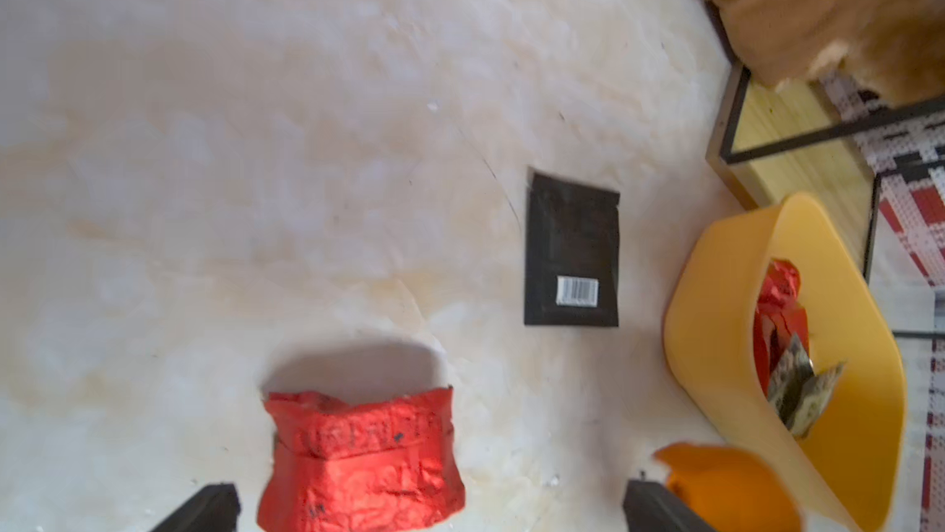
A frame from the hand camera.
Operator: Along the horizontal axis, does the gripper sit right of the barcode at (578, 292)? True or false?
Robot: false
Operator: In comparison to the barcode at (578, 292), how is the crinkled red tea bag at (362, 467) placed relative to the camera: closer or farther?
Robot: closer
Operator: The crinkled red tea bag at (362, 467) is fixed in place; which horizontal direction should the barcode at (578, 292) be shifted to reach it?
Robot: left
Operator: Compared with the barcode at (578, 292), is the crinkled red tea bag at (362, 467) down or up in the picture?
Robot: down
